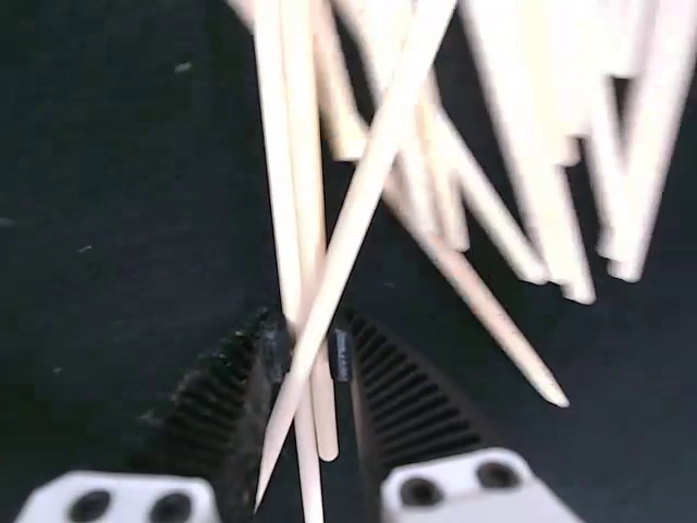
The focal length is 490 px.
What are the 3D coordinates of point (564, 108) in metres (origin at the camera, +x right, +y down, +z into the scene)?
(0.059, -0.039, 0.132)

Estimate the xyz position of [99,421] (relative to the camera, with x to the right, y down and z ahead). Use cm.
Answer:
(-6.9, 4.7, 14.0)

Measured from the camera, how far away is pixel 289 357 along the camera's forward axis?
122mm

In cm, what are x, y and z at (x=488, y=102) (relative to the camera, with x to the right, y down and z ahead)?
(3.7, -3.9, 12.7)

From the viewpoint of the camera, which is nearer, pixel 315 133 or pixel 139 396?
pixel 315 133

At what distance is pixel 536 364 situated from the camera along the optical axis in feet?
0.556

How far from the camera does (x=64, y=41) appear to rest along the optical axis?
0.100 metres

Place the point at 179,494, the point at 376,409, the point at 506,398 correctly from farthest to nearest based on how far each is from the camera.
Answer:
the point at 506,398
the point at 376,409
the point at 179,494

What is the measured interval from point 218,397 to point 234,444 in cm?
1.2

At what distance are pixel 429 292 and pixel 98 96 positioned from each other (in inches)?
3.92

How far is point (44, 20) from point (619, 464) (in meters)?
0.247

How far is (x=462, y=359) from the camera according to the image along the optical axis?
16.2cm

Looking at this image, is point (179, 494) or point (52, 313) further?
point (52, 313)

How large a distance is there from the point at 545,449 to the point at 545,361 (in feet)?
0.144

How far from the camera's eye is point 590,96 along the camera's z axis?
132 mm

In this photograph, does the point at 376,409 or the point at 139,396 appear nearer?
the point at 376,409

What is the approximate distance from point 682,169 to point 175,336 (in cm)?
15.6

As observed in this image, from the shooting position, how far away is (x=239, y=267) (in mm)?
130

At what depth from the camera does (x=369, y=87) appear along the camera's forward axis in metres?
0.119

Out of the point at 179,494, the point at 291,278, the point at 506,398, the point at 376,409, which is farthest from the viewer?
the point at 506,398

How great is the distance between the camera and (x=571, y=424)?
18.9 cm

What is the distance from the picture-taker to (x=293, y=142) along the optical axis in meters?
0.112
